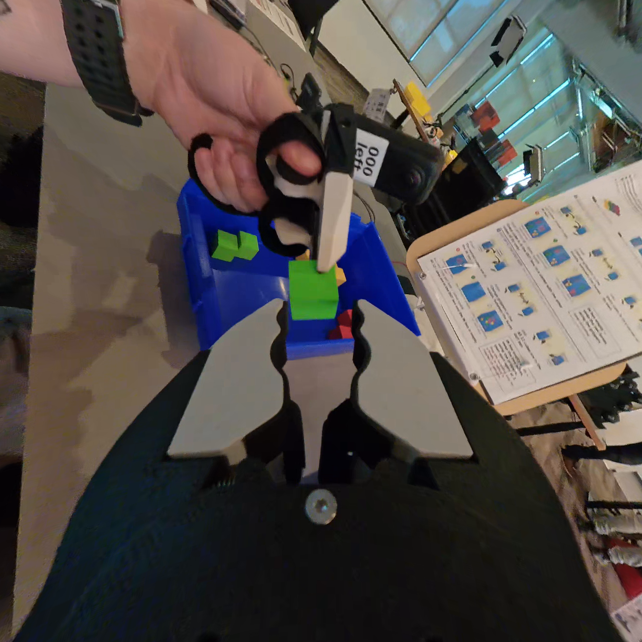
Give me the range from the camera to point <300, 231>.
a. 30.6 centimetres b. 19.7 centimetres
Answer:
b
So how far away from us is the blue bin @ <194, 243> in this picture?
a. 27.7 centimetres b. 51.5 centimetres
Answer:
a
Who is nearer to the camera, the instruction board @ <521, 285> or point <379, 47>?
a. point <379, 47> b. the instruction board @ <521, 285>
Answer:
b
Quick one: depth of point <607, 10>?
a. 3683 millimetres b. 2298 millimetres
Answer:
a
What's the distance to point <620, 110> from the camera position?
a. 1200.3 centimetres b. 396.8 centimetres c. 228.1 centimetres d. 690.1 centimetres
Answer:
b
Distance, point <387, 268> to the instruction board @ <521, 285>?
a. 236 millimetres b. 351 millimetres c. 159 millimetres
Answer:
a
